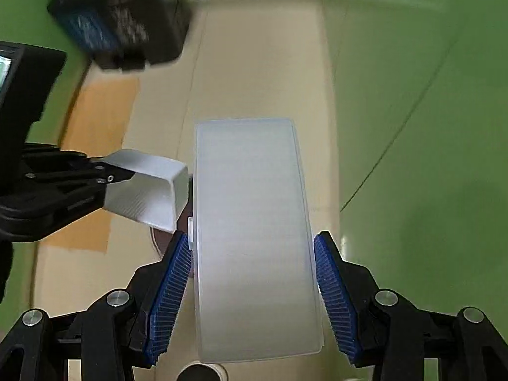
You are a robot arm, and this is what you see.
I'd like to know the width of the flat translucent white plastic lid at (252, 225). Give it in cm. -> Approximately 4.9 cm.
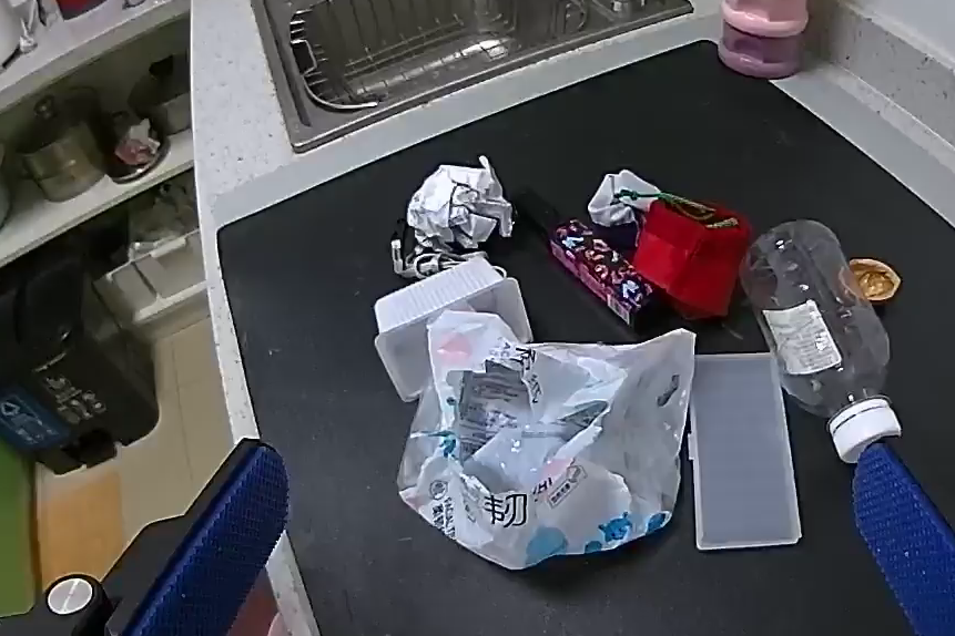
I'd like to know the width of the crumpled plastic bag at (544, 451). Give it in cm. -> Approximately 13.3 cm.
